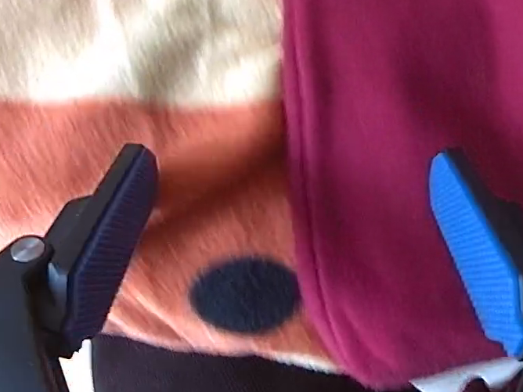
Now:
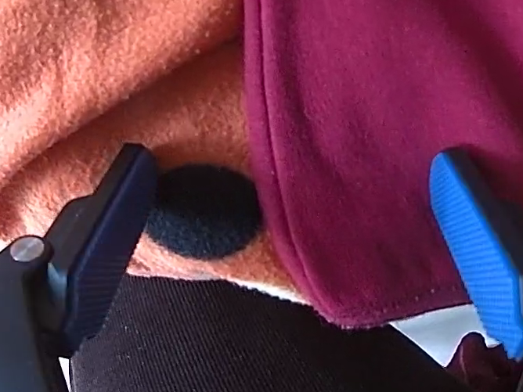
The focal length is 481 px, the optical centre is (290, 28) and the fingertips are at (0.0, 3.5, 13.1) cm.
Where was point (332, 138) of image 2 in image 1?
[363, 237]
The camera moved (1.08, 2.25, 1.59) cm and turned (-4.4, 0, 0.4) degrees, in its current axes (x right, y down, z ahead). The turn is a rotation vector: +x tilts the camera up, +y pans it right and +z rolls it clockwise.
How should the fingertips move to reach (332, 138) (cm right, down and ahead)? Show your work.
Match in image 1: (363, 237)
Lens distortion: too large to triangulate
Depth ≈ 11.5 cm
Right of the camera = (x - centre x) * depth / focal length = (332 - 290) * 11.5 / 481 = 1.0 cm
Down from the camera = (y - centre y) * depth / focal length = (138 - 28) * 11.5 / 481 = 2.6 cm
Offset = (right, down, depth) - fingertips = (1.0, 2.6, 11.5) - (0.0, 3.5, 13.1) = (1.0, -0.9, -1.6) cm
Would closing now pinch that exact spot? maybe
